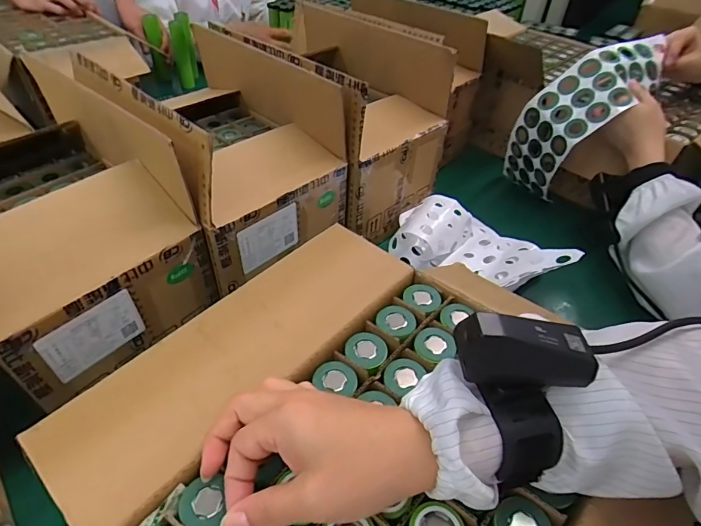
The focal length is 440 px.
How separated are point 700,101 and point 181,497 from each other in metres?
0.87

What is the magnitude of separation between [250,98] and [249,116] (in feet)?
0.10

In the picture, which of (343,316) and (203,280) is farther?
(203,280)

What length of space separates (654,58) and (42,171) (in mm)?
801

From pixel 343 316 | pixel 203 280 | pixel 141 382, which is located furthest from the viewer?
pixel 203 280

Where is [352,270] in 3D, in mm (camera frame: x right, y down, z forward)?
(2, 7, 390)

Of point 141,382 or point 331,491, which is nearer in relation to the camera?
point 331,491

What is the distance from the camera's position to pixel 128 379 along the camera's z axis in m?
0.31

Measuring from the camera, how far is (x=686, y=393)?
0.24m

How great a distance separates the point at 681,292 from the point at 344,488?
0.51 m

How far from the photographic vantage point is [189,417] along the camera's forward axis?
29.2 cm

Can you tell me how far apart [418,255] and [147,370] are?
0.41 m

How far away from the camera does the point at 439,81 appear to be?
0.58 m

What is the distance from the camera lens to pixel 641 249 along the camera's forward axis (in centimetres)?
55.4

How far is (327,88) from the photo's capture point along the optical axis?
1.532 ft

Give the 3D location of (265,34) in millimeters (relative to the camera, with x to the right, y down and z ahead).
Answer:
(-199, -532, 1013)

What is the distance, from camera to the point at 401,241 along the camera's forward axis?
0.63 metres

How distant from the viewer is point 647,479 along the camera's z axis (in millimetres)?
233

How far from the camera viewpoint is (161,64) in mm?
997

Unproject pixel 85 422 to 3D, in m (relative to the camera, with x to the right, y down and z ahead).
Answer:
(-0.172, 0.104, 0.284)

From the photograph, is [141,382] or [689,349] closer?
[689,349]

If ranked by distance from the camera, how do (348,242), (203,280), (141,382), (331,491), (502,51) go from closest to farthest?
1. (331,491)
2. (141,382)
3. (348,242)
4. (203,280)
5. (502,51)

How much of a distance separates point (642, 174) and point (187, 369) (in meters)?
0.58
